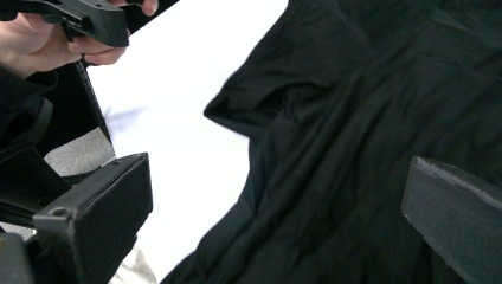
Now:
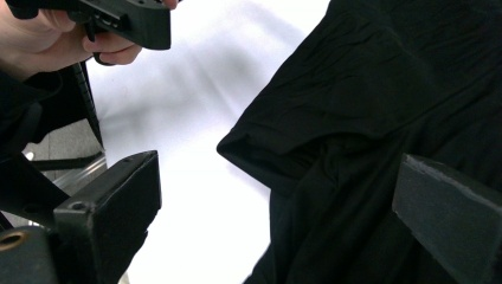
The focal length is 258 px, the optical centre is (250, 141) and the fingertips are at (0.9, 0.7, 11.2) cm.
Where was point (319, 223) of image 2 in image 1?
[285, 153]
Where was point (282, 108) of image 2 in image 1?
[254, 76]
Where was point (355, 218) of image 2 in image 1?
[312, 146]
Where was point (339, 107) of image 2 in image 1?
[296, 69]
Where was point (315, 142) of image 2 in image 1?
[278, 93]
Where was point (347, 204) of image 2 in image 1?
[305, 137]
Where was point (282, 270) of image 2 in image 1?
[258, 192]
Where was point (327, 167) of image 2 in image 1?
[288, 112]
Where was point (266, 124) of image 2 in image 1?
[241, 86]
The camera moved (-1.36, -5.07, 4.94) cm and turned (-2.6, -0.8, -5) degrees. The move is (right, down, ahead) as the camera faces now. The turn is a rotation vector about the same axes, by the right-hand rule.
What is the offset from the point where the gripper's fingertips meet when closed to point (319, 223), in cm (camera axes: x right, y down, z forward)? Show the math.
In image 1: (285, 153)
Lens distortion: small
Corrected for the turn = (285, 153) rotated by (2.6, 0.8, 5) degrees = (288, 144)
Disparity in y = 144 - 223 = -79 px
Pixels from centre = 144 - 141 = 3 px
Depth = (focal length * move down - pixels from centre * move ahead) / disparity = (258 * (-5.07) - 3 * 4.94) / (-79) = (-1308.06 - 14.82) / (-79) = -1322.88 / (-79) = 16.7 cm
Right of the camera = (x - centre x) * depth / focal length = (319 - 250) * 16.7 / 258 = 4.5 cm
Down from the camera = (y - centre y) * depth / focal length = (223 - 141) * 16.7 / 258 = 5.3 cm
From the fingertips = (right, down, depth) - fingertips = (4.5, 5.3, 16.7) - (0.9, 0.7, 11.2) = (3.6, 4.6, 5.5) cm
If I closed now, would that point be between the fingertips? no
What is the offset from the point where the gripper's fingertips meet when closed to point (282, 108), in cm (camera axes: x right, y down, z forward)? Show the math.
In image 1: (254, 76)
Lens distortion: small
Corrected for the turn = (254, 76) rotated by (2.6, 0.8, 5) degrees = (264, 64)
Disparity in y = 64 - 108 = -44 px
Pixels from centre = 64 - 141 = -77 px
Depth = (focal length * move down - pixels from centre * move ahead) / disparity = (258 * (-5.07) - (-77) * 4.94) / (-44) = (-1308.06 - (-380.38)) / (-44) = -927.68 / (-44) = 21.1 cm
Right of the camera = (x - centre x) * depth / focal length = (282 - 250) * 21.1 / 258 = 2.6 cm
Down from the camera = (y - centre y) * depth / focal length = (108 - 141) * 21.1 / 258 = -2.7 cm
From the fingertips = (right, down, depth) - fingertips = (2.6, -2.7, 21.1) - (0.9, 0.7, 11.2) = (1.7, -3.4, 9.9) cm
If I closed now, would that point be between the fingertips? no
